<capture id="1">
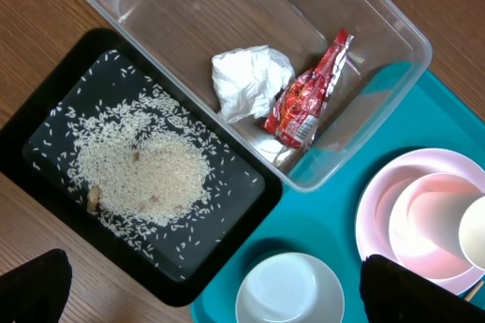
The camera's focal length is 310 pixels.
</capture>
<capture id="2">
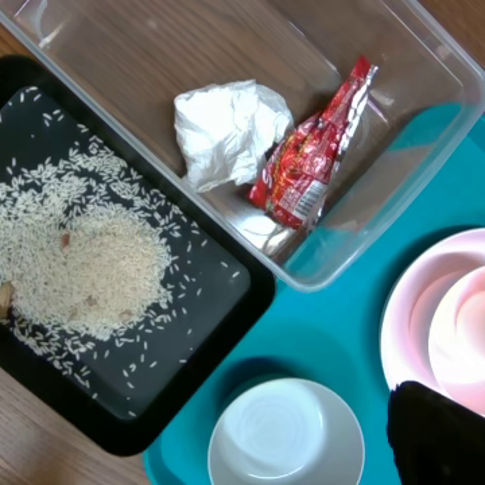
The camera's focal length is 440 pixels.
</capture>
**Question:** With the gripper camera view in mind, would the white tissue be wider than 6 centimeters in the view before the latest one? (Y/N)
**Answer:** Y

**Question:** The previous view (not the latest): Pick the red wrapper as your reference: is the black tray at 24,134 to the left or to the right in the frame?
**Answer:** Left

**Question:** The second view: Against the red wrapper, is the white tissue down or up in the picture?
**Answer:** Up

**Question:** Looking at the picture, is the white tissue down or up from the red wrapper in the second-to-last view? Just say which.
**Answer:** Up

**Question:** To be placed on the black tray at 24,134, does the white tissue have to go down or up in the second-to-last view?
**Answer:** Down

